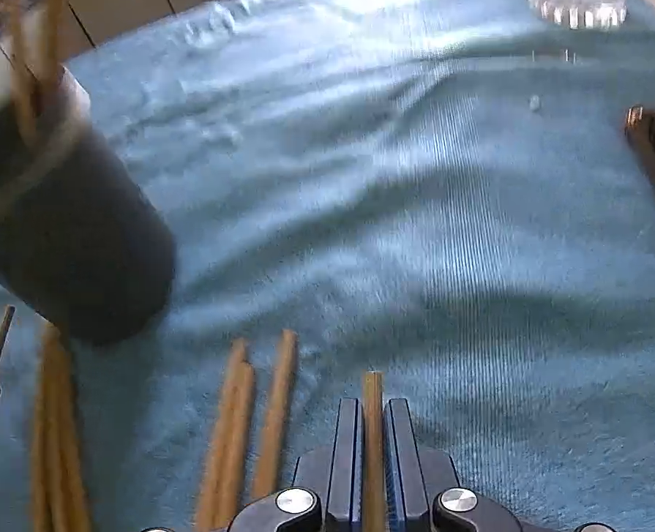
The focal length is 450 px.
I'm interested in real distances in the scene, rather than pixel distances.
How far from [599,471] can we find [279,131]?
223mm

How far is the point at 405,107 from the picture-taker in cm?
22.8

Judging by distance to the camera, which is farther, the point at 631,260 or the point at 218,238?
the point at 218,238

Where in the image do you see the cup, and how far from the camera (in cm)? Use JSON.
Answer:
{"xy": [66, 244], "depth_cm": 14.6}

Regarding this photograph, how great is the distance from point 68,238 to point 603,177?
22.3cm

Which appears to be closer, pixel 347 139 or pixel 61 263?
pixel 61 263

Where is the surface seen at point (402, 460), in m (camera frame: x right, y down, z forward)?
(0.015, 0.039, 0.083)

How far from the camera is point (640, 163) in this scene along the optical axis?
0.173m

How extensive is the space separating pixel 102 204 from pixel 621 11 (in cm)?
35.5

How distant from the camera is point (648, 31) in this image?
0.233m

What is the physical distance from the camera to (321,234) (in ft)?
0.633

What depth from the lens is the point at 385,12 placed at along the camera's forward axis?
0.308 meters

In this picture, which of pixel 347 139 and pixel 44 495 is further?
pixel 347 139

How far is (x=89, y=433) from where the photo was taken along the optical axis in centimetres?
16.8

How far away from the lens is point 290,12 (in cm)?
34.7

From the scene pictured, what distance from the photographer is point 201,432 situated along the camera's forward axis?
15.7 centimetres

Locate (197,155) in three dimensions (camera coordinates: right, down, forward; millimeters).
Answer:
(-77, -65, 253)

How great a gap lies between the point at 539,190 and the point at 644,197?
0.051 meters
